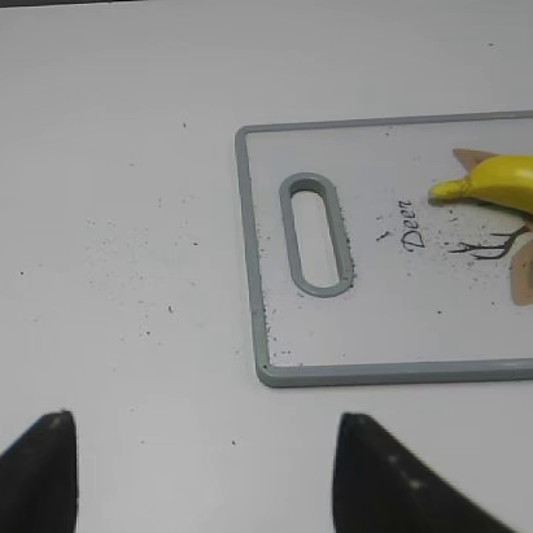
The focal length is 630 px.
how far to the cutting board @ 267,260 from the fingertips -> The distance separating the cutting board @ 267,260 from the fingertips is 12.2 inches.
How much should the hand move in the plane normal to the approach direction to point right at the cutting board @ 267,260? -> To line the gripper up with the cutting board @ 267,260 in its own frame, it should move 1.8 inches right and 2.2 inches down.
